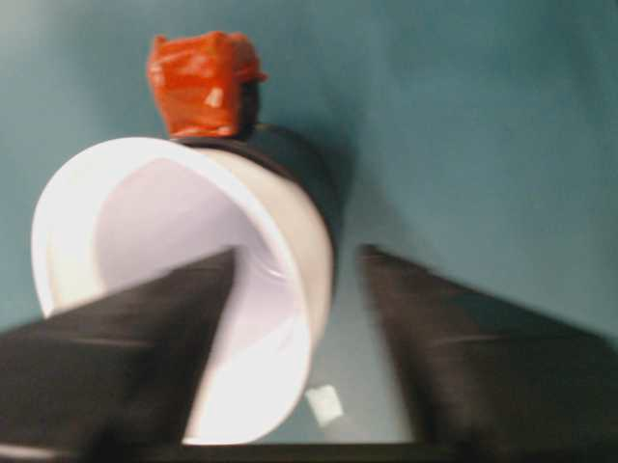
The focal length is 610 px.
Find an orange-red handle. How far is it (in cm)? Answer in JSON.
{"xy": [204, 81], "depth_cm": 14.9}
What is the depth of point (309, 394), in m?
0.255
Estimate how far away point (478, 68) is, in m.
0.208
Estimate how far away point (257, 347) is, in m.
0.183
